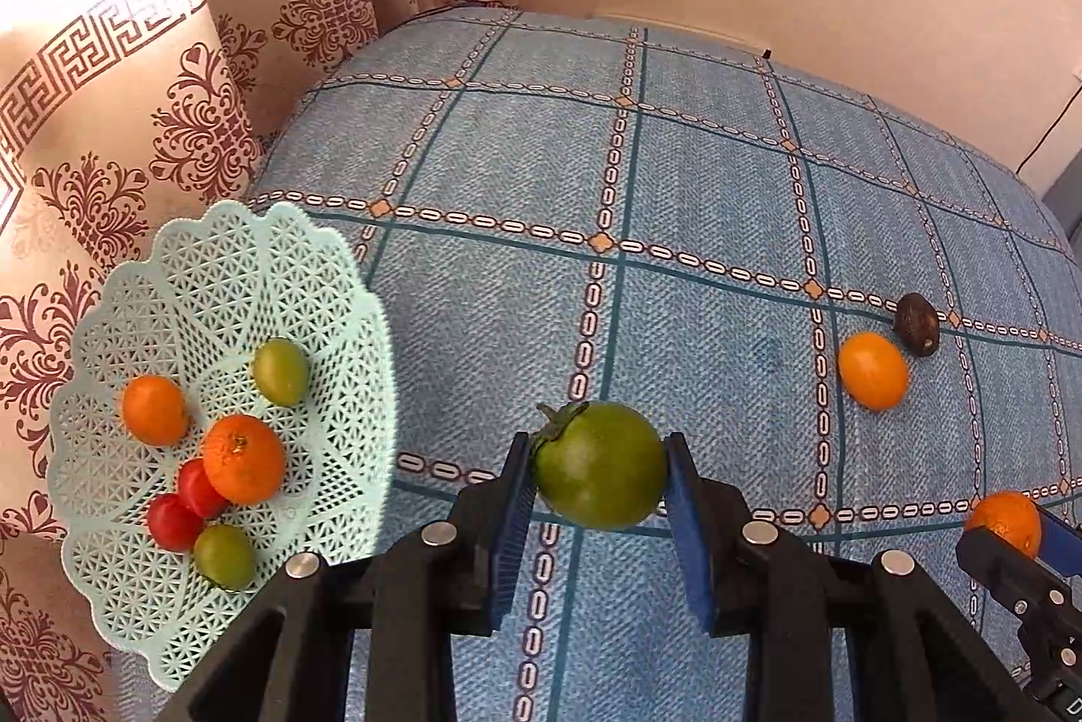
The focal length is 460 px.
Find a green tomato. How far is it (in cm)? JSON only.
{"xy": [598, 454], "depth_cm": 10.3}
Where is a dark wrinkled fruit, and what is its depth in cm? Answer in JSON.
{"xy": [915, 322], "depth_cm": 22.3}
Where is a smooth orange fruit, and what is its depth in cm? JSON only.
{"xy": [873, 370], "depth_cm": 20.3}
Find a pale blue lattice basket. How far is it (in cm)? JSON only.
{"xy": [227, 282], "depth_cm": 18.1}
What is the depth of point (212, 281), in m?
0.178
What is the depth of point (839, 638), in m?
0.160
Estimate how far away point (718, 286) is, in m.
0.242
